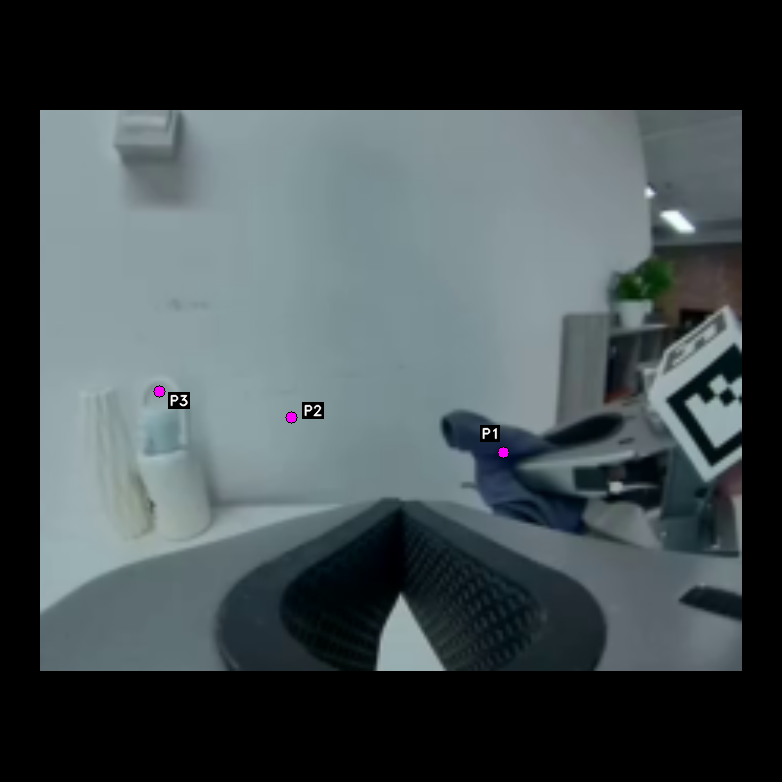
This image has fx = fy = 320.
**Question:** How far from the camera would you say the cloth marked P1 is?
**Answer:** About 9.8 inches

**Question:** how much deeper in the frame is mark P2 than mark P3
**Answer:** About 6.4 inches

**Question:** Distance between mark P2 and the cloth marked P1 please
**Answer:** About 15.4 inches

